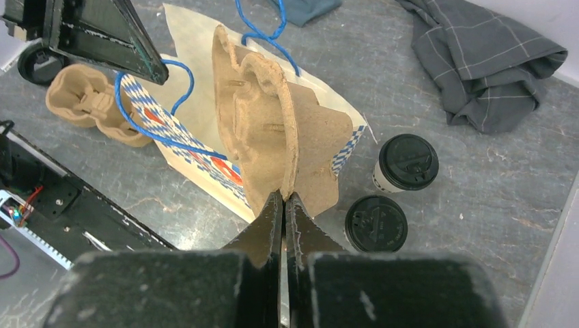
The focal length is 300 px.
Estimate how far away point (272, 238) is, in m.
0.087
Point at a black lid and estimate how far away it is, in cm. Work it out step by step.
Position in the image: (377, 225)
Opposite edges: (345, 223), (407, 223)
Span in the image = 407 - 345 = 62 px
True span ≈ 8.7 cm
Distance from the camera = focal length × true span / span in the image = 300 × 8.7 / 62 = 42.1 cm
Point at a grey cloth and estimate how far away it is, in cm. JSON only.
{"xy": [485, 57], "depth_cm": 54.7}
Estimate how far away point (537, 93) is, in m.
0.530
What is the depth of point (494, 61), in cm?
54.0
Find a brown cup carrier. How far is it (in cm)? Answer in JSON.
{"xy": [81, 102], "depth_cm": 57.5}
